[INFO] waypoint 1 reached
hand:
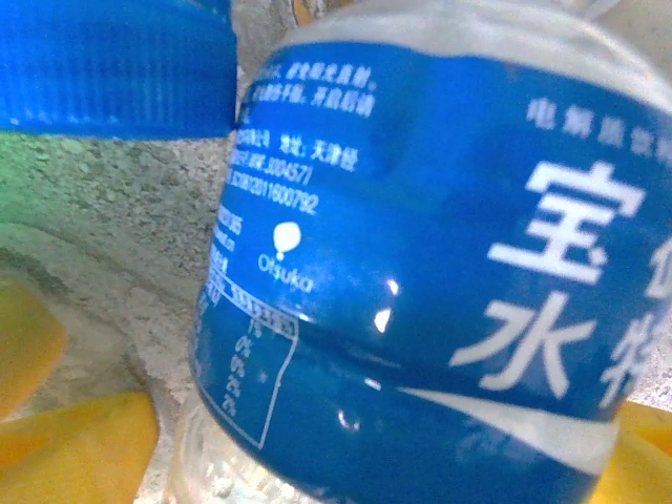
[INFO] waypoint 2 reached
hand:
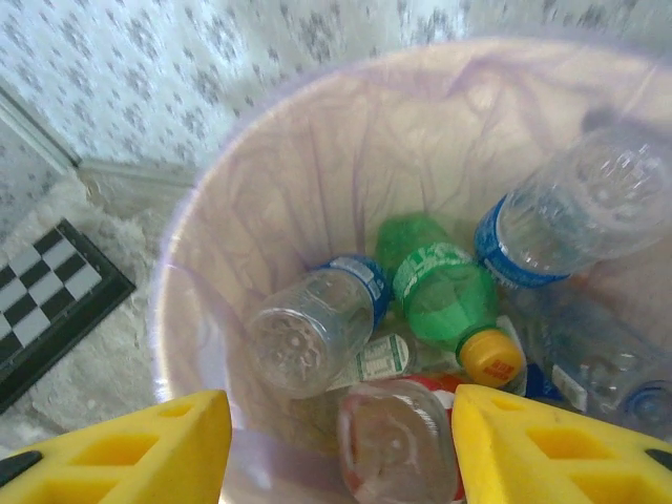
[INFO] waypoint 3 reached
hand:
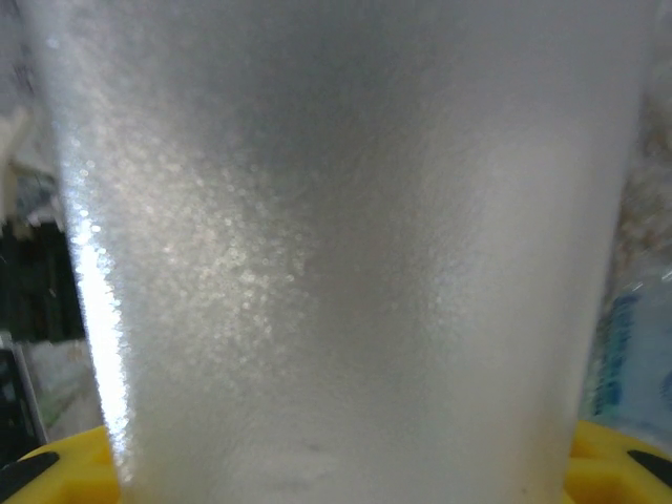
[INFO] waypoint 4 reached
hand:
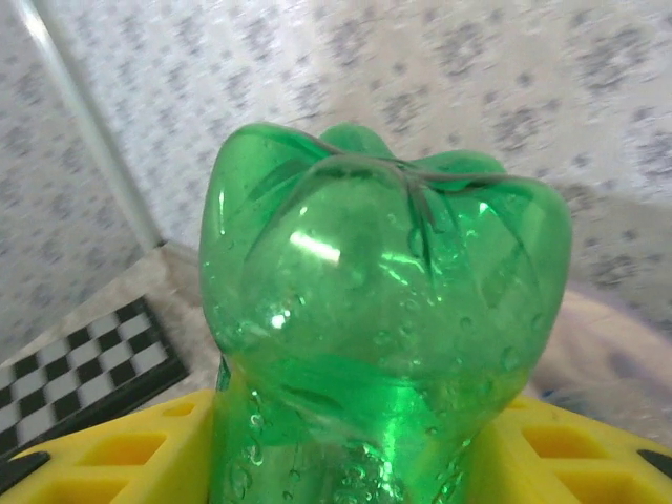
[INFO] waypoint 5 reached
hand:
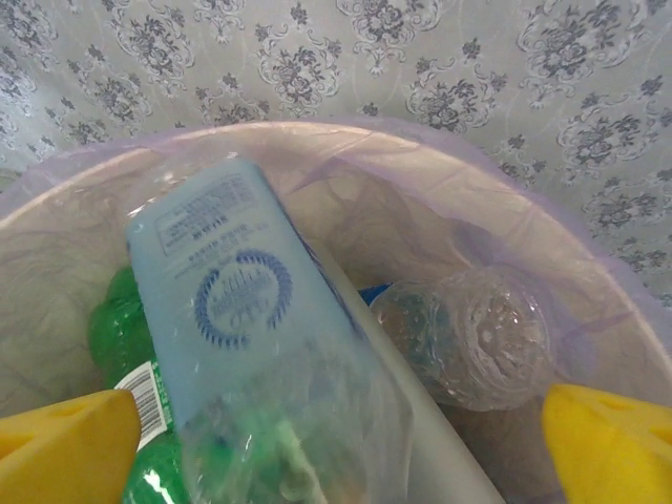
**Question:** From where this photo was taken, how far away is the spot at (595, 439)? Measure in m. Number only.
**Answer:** 0.076

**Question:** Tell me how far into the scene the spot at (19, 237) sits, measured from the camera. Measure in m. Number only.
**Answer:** 0.146

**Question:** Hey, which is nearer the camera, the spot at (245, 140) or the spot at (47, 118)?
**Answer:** spot at (245, 140)

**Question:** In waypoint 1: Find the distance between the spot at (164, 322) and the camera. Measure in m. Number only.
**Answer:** 0.087

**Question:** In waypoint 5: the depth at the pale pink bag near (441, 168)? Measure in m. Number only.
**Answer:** 0.170

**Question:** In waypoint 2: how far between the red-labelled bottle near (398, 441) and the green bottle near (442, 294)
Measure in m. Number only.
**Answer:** 0.103

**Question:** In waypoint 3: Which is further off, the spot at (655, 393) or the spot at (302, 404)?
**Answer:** spot at (655, 393)

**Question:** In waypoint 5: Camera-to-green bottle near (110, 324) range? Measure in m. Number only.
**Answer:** 0.175

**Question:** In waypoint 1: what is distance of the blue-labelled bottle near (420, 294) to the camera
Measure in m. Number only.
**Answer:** 0.047

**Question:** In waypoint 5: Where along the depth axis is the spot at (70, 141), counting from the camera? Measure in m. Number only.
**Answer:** 0.441

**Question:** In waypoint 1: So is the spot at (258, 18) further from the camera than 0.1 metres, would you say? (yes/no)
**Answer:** no

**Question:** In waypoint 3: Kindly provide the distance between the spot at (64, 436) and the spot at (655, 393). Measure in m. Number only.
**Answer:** 0.467

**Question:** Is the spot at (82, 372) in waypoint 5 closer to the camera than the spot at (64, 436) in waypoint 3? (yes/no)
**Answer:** yes

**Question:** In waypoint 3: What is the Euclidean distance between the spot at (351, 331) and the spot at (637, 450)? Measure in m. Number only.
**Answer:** 0.050

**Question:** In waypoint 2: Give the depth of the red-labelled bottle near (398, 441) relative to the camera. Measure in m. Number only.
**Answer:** 0.181

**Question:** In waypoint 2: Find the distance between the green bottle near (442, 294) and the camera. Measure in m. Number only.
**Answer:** 0.257

